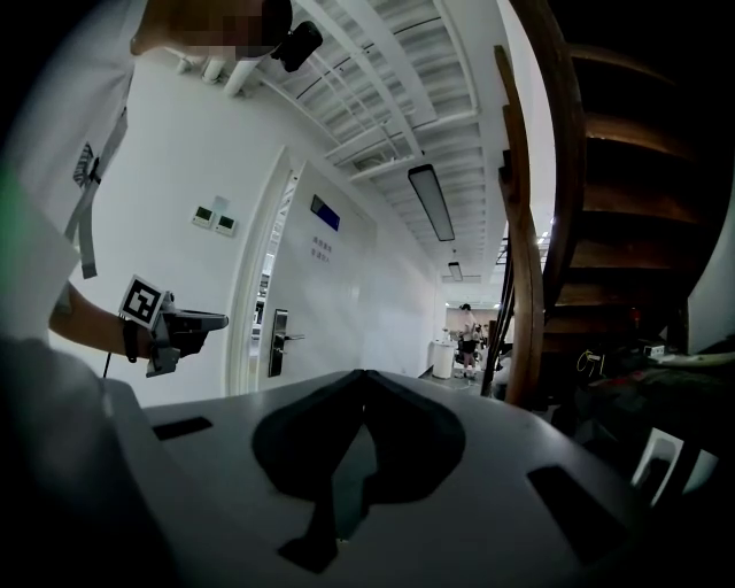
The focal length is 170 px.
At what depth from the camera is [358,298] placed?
142.5 cm

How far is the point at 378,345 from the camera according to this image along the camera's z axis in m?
1.737

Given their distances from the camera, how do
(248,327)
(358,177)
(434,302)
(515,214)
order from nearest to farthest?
1. (248,327)
2. (515,214)
3. (358,177)
4. (434,302)

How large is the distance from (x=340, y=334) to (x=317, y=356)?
25.5 cm

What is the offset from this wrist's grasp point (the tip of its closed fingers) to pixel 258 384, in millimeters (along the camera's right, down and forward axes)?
(-497, 387, 562)

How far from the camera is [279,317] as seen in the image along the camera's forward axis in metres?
0.778

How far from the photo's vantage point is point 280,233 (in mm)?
768

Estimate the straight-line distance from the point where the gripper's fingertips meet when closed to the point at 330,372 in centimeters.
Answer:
117.5

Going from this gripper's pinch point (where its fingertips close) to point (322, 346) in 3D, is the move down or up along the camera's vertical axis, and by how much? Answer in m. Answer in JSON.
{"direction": "down", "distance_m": 0.311}

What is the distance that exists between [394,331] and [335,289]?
1.161m

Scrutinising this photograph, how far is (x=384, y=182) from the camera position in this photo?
1664 millimetres

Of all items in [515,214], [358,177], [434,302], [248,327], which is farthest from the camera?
[434,302]

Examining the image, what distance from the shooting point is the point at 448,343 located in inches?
130.46

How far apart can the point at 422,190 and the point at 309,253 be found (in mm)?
1036

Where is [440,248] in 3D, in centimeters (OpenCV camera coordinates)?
(130.1, -73.0, 292.5)

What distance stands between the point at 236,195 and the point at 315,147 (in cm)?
73.7

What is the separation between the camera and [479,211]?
1.794 meters

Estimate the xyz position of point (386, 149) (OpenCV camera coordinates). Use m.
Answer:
(0.147, -1.092, 1.138)

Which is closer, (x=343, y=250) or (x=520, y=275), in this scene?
(x=520, y=275)

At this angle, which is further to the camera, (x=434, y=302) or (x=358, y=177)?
(x=434, y=302)

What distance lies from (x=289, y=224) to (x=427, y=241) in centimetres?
245.7

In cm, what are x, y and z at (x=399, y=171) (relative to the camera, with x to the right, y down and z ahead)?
(30.6, -114.7, 148.7)

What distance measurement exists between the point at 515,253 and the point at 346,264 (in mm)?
1147

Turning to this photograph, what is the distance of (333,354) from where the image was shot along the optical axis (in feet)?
3.796

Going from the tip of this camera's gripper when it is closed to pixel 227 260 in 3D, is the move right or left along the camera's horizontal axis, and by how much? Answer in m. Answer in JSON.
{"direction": "left", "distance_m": 0.640}

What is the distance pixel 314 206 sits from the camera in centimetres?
95.2

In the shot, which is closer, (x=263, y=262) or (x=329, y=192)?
(x=263, y=262)
